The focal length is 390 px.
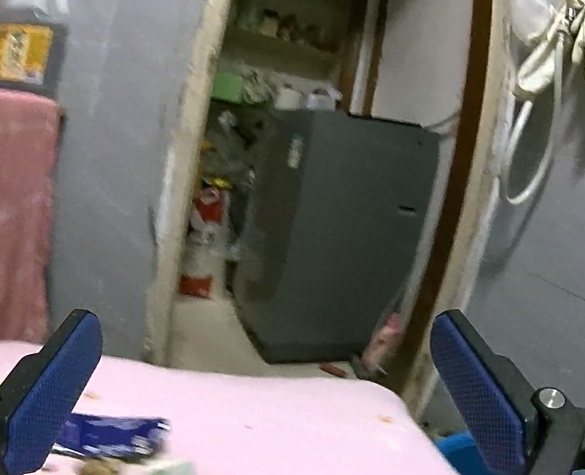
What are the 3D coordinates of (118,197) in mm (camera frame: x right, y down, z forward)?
(-317, -70, 661)

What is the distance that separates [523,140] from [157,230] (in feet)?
2.976

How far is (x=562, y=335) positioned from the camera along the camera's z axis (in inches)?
28.78

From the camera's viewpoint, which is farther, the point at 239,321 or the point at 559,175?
the point at 239,321

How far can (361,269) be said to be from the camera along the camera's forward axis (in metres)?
1.286

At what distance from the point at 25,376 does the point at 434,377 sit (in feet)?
3.674

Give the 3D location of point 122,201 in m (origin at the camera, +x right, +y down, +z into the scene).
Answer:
(-0.311, -0.062, 0.666)

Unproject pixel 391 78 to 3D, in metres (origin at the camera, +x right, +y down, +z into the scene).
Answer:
(0.479, -0.736, 1.694)

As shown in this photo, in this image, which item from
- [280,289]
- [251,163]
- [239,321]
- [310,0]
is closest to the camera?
[280,289]

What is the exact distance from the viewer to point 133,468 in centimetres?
23.4

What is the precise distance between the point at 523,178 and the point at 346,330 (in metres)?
0.781

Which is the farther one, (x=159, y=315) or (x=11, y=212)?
(x=159, y=315)

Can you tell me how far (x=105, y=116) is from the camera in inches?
24.11

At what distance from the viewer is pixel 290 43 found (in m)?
1.892

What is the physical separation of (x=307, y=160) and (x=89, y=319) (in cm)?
105.4

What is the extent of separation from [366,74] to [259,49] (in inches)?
22.79

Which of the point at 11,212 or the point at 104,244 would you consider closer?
the point at 11,212

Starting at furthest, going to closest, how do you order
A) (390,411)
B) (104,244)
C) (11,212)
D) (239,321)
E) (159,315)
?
1. (239,321)
2. (159,315)
3. (104,244)
4. (11,212)
5. (390,411)

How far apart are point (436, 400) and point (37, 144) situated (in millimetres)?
1176

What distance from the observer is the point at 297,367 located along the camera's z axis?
132.6 cm

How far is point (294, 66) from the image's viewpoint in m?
1.941

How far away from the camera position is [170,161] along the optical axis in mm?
677

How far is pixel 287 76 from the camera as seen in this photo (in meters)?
1.947
